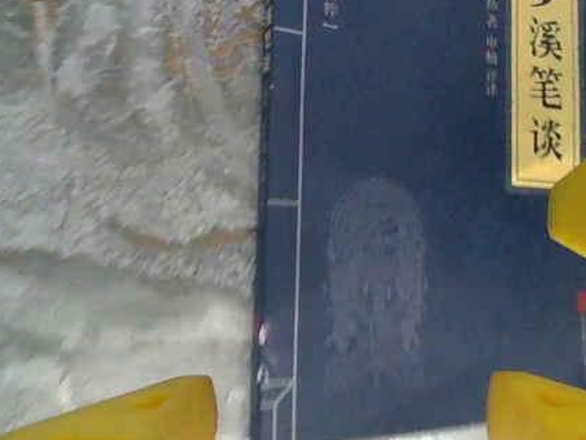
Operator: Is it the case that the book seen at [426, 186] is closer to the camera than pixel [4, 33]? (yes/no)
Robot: No.
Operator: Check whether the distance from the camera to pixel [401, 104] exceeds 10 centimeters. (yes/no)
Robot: Yes.
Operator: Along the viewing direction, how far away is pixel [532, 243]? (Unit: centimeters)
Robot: 18 centimeters.
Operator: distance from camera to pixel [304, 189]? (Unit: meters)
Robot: 0.15 meters.
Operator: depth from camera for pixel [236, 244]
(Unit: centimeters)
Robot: 16 centimeters.
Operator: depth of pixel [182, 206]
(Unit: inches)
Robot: 6 inches.
